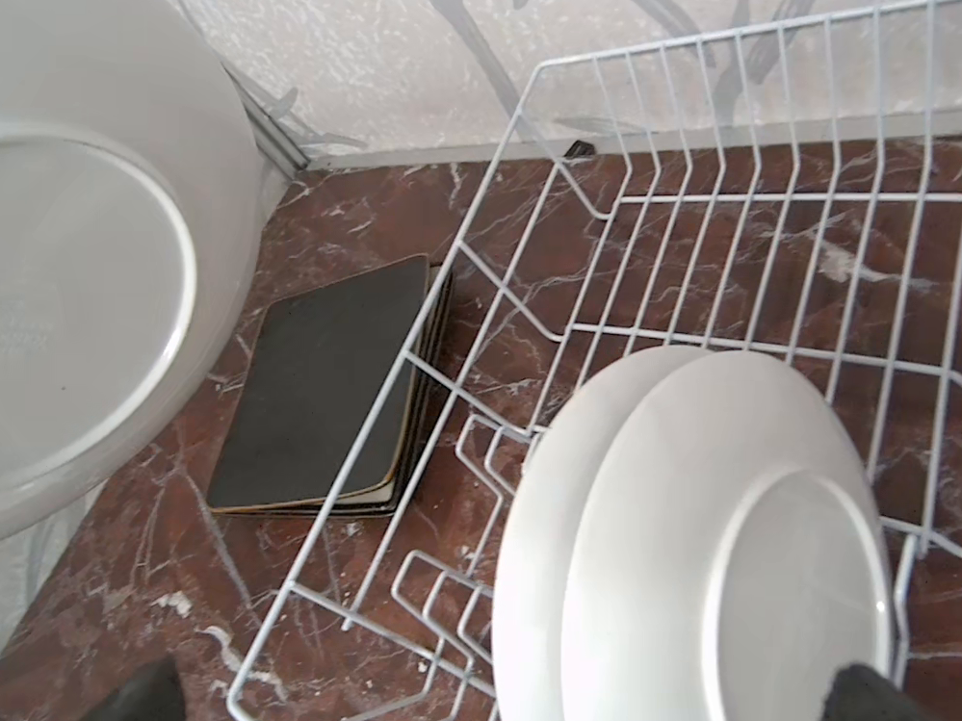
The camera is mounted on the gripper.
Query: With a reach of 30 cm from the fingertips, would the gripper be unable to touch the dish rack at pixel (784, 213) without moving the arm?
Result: yes
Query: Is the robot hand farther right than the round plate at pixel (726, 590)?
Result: no
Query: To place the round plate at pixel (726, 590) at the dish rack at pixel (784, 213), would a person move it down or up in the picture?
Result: up
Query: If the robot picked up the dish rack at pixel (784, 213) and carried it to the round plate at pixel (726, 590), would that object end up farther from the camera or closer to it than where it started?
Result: closer
